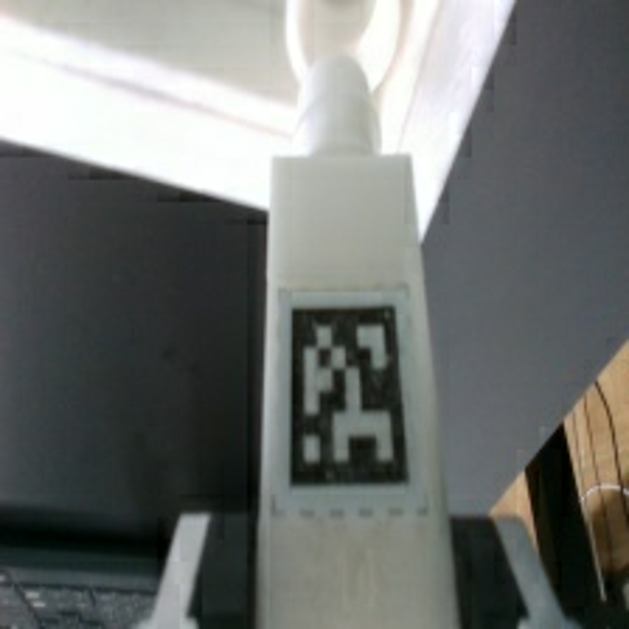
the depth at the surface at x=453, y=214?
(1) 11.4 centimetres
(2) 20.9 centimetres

2

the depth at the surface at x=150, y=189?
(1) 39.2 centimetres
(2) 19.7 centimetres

2

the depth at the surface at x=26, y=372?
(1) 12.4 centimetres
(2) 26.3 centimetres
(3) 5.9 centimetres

2

